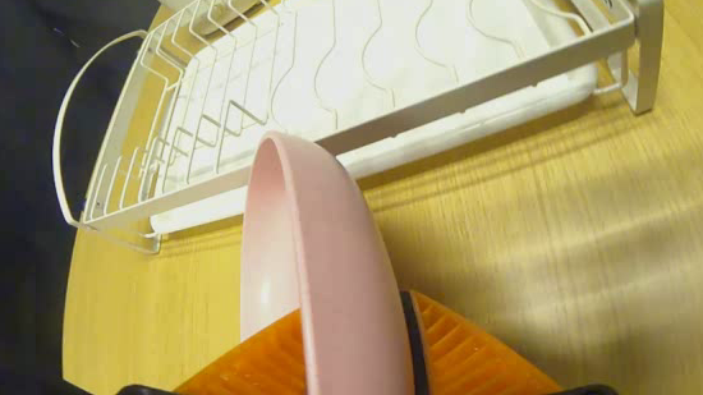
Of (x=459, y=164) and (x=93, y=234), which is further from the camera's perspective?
(x=93, y=234)

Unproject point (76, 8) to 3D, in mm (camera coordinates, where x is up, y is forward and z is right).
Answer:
(446, 691, -628)

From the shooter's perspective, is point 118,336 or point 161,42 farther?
point 161,42

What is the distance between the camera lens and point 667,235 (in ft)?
0.522

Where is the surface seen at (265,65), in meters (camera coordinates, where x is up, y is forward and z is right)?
(0.141, 0.375, -0.084)

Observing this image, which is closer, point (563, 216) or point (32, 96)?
point (563, 216)

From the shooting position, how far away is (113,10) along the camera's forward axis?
0.719 meters

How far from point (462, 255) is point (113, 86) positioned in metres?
0.977

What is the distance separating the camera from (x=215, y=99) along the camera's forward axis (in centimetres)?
39.7

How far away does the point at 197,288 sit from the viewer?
318 mm

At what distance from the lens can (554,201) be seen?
0.202 metres

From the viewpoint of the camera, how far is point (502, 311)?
19.5 centimetres

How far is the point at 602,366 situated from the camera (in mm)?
156

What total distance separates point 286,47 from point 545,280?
317 millimetres

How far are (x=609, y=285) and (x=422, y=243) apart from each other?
0.107 meters

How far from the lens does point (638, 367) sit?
14.5 cm

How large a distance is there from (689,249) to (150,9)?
96.4cm

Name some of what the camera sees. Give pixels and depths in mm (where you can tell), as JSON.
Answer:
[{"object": "pink plate", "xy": [331, 297], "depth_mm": 93}, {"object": "white wire dish rack", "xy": [363, 41]}, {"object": "wooden table", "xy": [695, 170], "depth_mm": 159}]
